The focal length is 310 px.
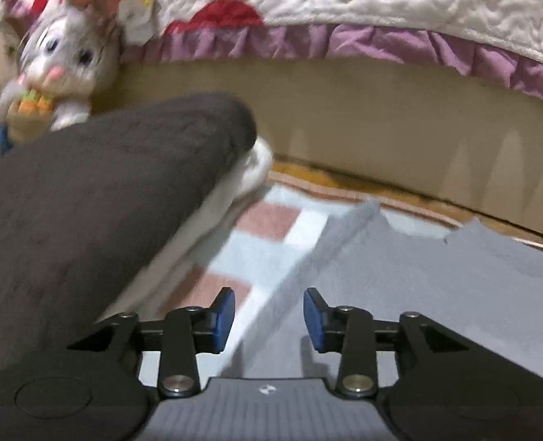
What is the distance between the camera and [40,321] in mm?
134

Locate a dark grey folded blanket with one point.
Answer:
(70,232)

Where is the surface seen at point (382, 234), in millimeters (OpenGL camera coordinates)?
(99, -12, -262)

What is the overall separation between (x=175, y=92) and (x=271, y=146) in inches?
8.12

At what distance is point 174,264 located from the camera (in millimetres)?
266

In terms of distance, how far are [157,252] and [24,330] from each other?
11.9 cm

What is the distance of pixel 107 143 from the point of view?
24.3 cm

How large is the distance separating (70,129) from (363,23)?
1.116 feet

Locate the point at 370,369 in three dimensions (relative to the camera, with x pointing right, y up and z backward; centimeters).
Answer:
(2.4, -3.6, -6.6)

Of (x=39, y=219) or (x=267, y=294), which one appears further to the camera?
(x=267, y=294)

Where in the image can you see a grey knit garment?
(446, 281)

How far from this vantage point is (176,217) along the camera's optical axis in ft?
0.760

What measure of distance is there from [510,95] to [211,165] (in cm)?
34.9

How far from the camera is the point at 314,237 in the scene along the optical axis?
302 millimetres

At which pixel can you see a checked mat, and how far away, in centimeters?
(262, 225), 32.3 centimeters

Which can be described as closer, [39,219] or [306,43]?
[39,219]

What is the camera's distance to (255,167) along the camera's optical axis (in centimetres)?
34.4

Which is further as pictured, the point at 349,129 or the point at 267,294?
the point at 349,129

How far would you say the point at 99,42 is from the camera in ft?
1.346

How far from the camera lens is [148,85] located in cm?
51.4

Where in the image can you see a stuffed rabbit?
(57, 65)
